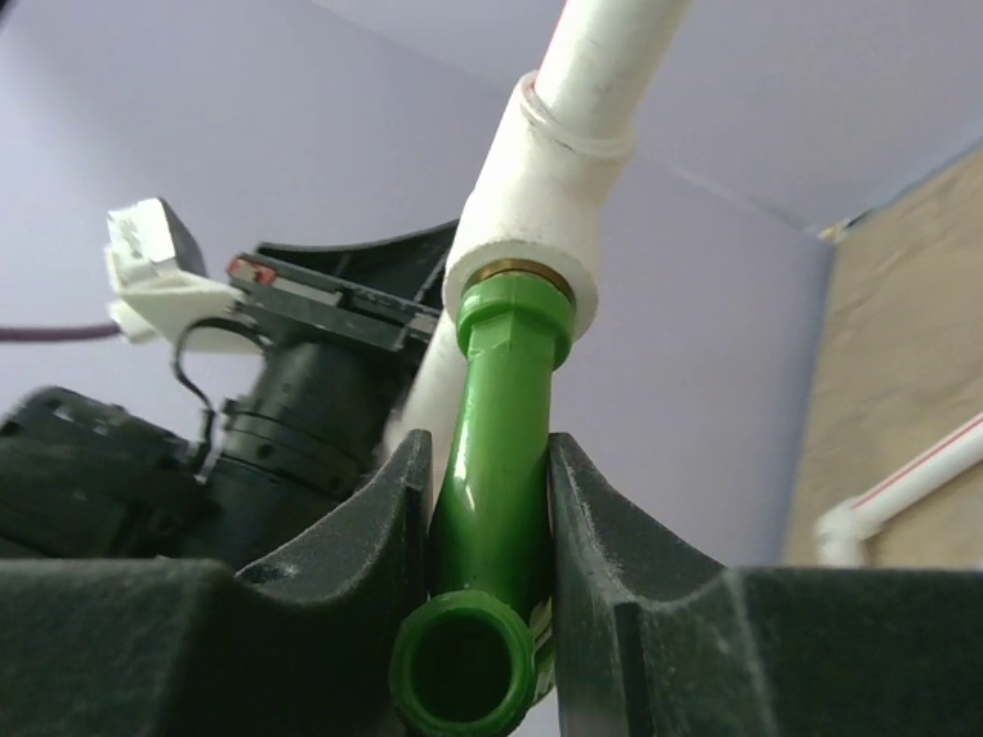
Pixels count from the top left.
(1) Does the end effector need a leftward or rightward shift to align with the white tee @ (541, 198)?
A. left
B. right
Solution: B. right
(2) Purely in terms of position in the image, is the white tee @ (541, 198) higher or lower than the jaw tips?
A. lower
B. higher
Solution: B. higher
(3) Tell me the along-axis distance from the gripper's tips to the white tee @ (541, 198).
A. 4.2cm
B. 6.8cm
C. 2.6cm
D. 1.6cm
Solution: A. 4.2cm
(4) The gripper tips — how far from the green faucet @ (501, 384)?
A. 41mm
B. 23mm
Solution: B. 23mm
